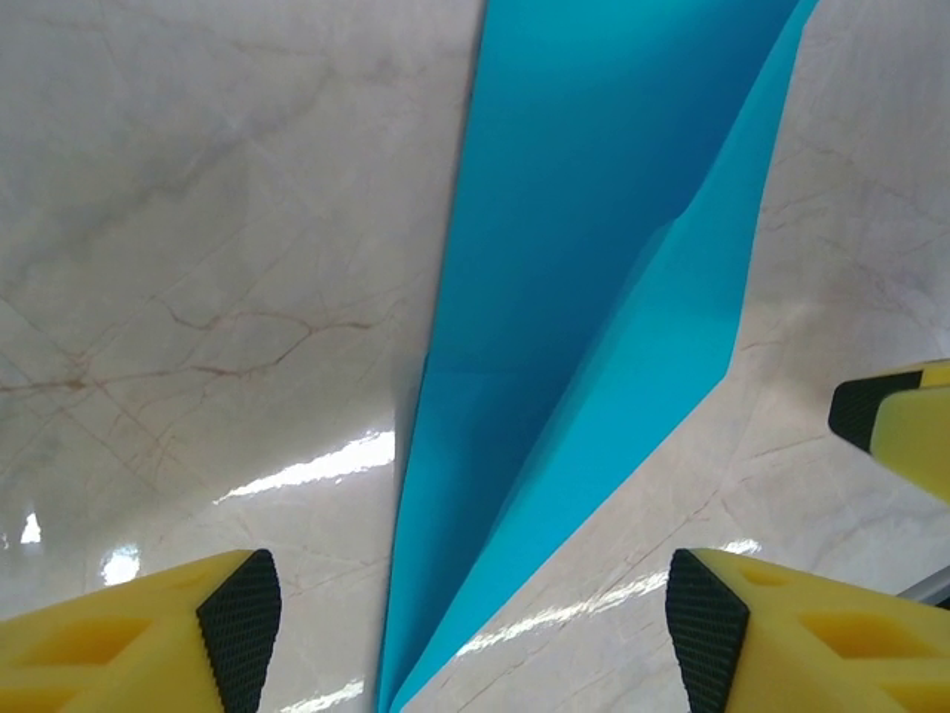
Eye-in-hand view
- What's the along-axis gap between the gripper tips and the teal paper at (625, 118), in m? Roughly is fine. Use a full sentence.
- Ignoring sideways offset, the teal paper at (625, 118) is ahead of the fingertips along the approach axis by 0.08 m.
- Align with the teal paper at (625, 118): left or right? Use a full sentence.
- In the photo, the teal paper at (625, 118) is found to the right of the gripper.
